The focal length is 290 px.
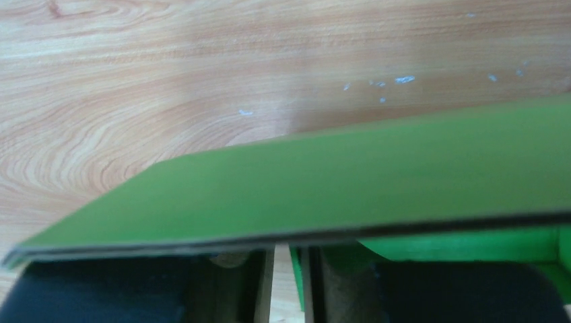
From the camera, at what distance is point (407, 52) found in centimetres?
13.3

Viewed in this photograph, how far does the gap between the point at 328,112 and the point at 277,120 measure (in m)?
0.026

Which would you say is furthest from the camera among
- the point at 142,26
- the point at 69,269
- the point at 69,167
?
the point at 69,167

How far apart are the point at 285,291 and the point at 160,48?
0.148 m

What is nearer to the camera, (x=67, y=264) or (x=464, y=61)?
(x=67, y=264)

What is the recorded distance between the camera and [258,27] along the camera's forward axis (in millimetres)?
141

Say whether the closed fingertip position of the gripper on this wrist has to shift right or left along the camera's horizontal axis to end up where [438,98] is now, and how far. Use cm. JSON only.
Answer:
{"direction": "right", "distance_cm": 7.0}

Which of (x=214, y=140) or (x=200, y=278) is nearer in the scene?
(x=200, y=278)

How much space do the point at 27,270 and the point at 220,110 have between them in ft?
0.412

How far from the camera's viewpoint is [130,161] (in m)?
0.164

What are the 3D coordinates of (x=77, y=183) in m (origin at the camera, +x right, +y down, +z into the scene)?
(-0.127, 0.011, 0.172)

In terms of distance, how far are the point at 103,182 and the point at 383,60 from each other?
0.551 ft

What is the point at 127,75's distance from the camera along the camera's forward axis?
0.155m

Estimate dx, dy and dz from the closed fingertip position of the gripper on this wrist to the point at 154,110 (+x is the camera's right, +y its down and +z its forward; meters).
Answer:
(-0.072, -0.047, 0.007)

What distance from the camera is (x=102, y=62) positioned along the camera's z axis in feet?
0.512

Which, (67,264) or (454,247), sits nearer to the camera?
(67,264)

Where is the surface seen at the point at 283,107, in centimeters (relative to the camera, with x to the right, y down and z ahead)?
(-0.3, -2.9, 14.6)

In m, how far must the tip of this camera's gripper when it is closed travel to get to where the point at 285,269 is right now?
0.043

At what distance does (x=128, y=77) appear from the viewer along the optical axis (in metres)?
0.155

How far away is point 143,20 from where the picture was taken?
14.9cm

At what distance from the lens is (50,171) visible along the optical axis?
174 millimetres

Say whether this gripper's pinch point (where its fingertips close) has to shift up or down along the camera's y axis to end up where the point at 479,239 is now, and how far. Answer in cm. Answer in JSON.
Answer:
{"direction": "down", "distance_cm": 1.9}

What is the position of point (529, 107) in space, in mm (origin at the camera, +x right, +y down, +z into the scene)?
(107, -26, 129)

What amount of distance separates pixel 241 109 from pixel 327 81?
4.6cm

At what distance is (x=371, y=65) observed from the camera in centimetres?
13.6

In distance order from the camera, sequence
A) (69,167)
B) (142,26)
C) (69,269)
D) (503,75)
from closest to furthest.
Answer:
(69,269) → (503,75) → (142,26) → (69,167)

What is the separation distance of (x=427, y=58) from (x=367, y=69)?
0.027 meters
